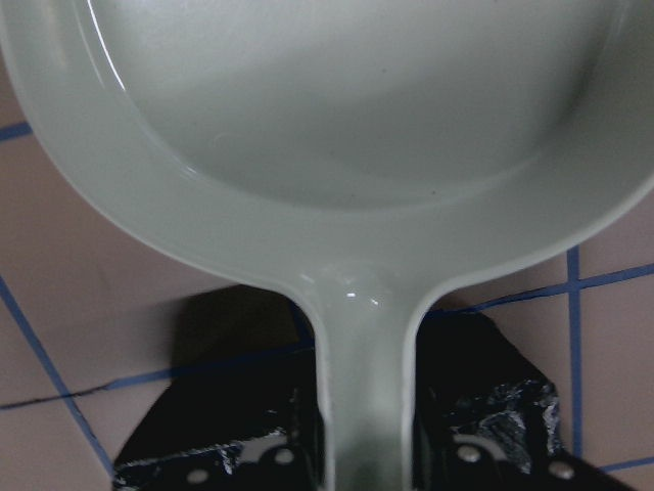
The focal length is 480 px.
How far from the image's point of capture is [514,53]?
0.645 ft

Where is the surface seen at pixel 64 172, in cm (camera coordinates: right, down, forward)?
(-8.2, -2.3, 14.7)

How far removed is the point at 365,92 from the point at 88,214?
27.5 centimetres

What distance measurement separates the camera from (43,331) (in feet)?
1.39

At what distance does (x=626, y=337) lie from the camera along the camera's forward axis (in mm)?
429

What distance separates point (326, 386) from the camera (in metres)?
0.15

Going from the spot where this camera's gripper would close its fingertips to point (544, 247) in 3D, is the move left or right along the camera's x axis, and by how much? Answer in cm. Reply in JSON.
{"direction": "right", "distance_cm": 6.0}

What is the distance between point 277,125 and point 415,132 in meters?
0.06

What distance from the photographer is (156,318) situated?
1.376 feet

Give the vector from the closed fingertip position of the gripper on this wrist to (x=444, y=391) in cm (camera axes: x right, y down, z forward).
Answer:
(6.9, 4.5, 17.6)

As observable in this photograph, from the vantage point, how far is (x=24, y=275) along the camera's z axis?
0.40 meters

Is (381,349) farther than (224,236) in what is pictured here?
No

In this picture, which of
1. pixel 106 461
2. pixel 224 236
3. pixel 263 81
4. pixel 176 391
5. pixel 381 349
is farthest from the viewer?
pixel 106 461

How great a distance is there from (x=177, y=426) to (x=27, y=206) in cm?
21.1

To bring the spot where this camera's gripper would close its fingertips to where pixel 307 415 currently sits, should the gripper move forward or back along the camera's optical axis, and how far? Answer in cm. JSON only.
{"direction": "back", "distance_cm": 2.3}

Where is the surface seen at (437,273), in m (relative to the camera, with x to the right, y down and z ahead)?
(0.038, 0.010, 0.167)

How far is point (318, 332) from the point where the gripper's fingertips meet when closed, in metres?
0.03

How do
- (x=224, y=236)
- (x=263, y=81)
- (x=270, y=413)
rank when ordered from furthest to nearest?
(x=270, y=413)
(x=263, y=81)
(x=224, y=236)

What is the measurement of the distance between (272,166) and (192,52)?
0.186 feet

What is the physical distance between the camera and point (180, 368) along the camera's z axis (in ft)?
1.45

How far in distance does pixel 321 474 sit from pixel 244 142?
135mm

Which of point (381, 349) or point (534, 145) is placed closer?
point (381, 349)

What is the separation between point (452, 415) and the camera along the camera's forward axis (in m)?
0.32

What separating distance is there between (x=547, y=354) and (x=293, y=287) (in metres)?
0.35

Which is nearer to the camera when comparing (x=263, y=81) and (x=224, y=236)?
(x=224, y=236)

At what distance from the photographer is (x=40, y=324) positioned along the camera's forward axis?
1.382ft

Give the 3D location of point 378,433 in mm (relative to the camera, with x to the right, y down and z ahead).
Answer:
(15, 58, 147)
